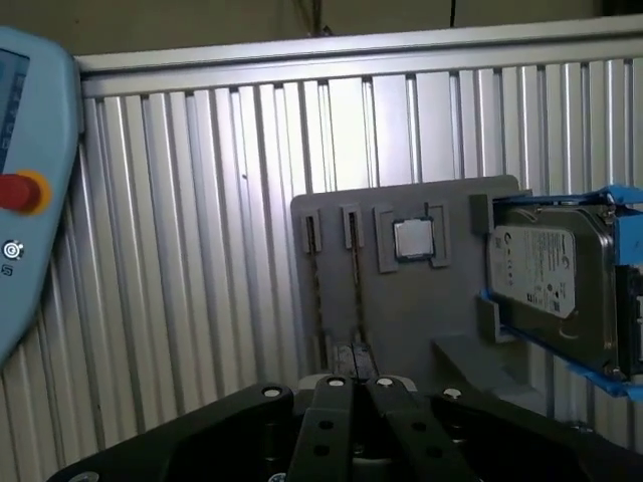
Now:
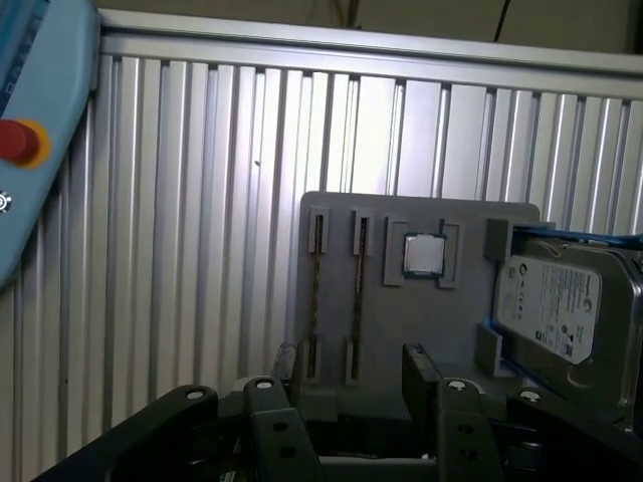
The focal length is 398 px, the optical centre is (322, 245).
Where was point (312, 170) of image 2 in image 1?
[297, 175]
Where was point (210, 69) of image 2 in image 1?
[187, 96]
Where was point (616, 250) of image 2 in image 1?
[582, 207]
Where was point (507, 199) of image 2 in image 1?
[486, 173]
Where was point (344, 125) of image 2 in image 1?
[320, 128]
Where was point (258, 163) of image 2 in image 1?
[245, 176]
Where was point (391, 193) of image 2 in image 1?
[374, 185]
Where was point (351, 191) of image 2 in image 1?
[336, 189]
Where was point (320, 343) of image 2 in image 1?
[329, 336]
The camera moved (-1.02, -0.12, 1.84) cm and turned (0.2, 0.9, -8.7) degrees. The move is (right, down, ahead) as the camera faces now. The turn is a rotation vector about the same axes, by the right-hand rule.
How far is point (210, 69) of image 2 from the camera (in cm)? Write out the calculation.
Same point in image 1: (187, 96)
Lens distortion: small
Corrected for the turn = (187, 96) rotated by (-0.2, -0.9, 8.7) degrees = (204, 78)
Shift in y = 78 - 69 = 9 px, too small to triangulate
Depth by eye ≈ 33.3 cm
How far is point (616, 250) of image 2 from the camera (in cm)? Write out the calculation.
Same point in image 1: (582, 207)
Lens distortion: small
Corrected for the turn = (582, 207) rotated by (-0.2, -0.9, 8.7) degrees = (576, 248)
Shift in x = 576 - 616 = -40 px
Pixels from centre = 576 - 322 = 254 px
Depth = (focal length · move right - pixels from centre · move ahead) / shift = (398 · (-1.02) - 254 · 1.84) / (-40) = (-405.96 - 467.36) / (-40) = -873.32 / (-40) = 21.8 cm
